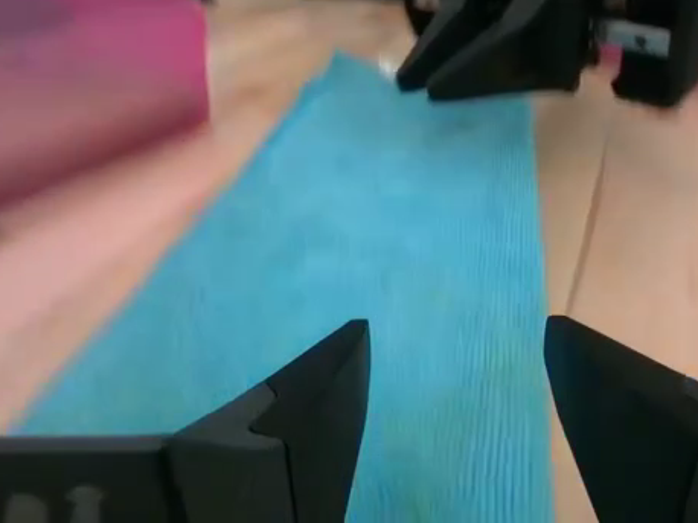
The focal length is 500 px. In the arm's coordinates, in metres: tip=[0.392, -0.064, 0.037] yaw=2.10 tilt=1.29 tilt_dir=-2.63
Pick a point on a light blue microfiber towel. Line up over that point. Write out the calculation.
Light blue microfiber towel: at (372, 224)
Going straight down, the gripper lands at: (435, 453)
Offset right in the image ≈ -0.024 m
Offset up in the image ≈ 0.107 m
Image right, in the arm's axes = (cos(yaw), sin(yaw)) = (cos(2.10), sin(2.10)) = (-0.505, 0.863)
Image up, in the arm's axes = (-sin(yaw), cos(yaw)) = (-0.863, -0.505)
Move = offset right × image right + offset up × image up = -0.024 × (-0.505, 0.863) + 0.107 × (-0.863, -0.505) = (-0.080, -0.075) m
Goal = tip + move = (0.392, -0.064) + (-0.080, -0.075) = (0.312, -0.139) m
Distance to move = √((-0.080)² + (-0.075)²) = 0.110 m
Lined up before moving (within 0.02 m)? 0.110 ≥ 0.02, so no
